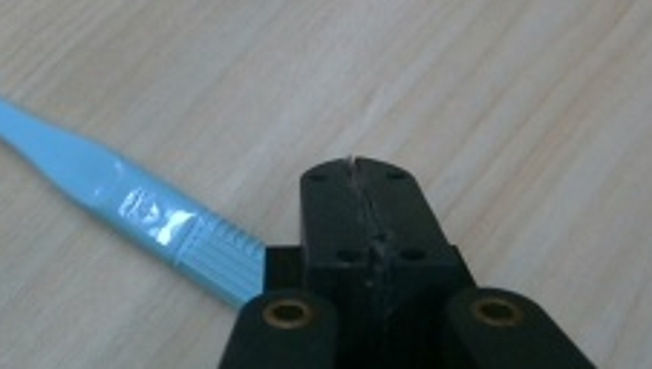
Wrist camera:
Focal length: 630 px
Determine whether pixel x=416, y=332 or pixel x=47, y=295 is closer to the camera.
pixel x=416, y=332
How far away from the viewer does the light blue toothbrush at x=50, y=157 sit? (in millimetres)
approximately 124 millimetres
How far is pixel x=416, y=332 from the light blue toothbrush at x=50, y=157? (in millimetres)
approximately 85 millimetres
What's the depth to pixel x=116, y=159? (in millimetres)
approximately 124 millimetres
So how far is pixel x=47, y=295 from pixel x=116, y=159? (in millimetres)
approximately 29 millimetres
the depth at pixel x=581, y=7? (in millimetres)
approximately 140 millimetres
Depth to pixel x=105, y=266, please. (in millimetres)
approximately 119 millimetres
Is distance camera to pixel x=540, y=188 smaller than 220 millimetres?
yes
